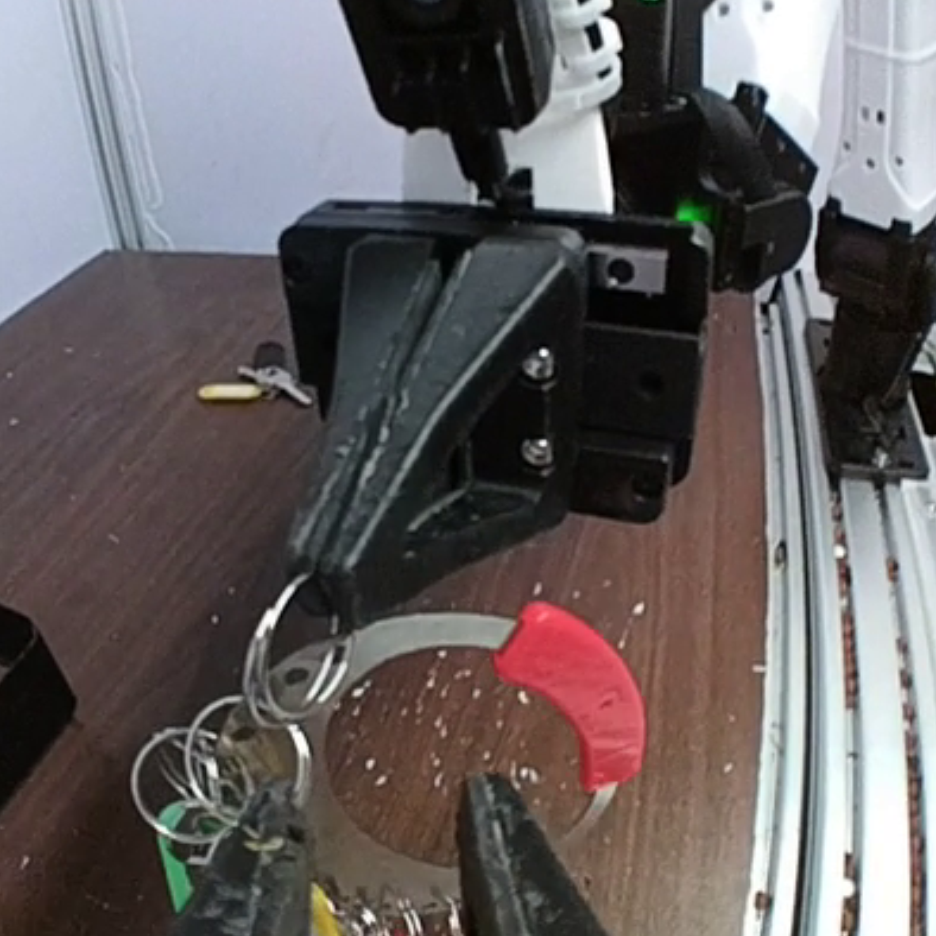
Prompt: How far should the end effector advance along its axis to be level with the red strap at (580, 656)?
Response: About 2 inches along the axis.

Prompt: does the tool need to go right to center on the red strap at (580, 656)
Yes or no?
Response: Yes.

